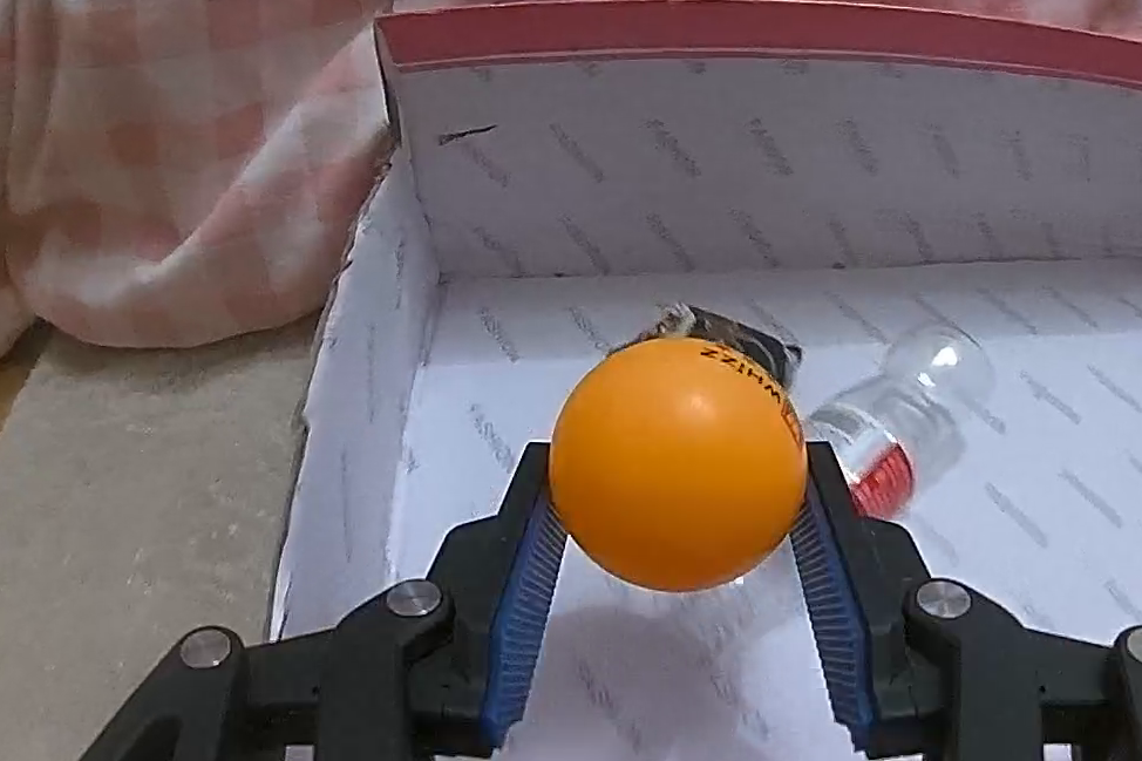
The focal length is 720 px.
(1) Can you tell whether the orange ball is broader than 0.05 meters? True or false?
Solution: false
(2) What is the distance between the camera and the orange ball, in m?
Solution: 0.089 meters
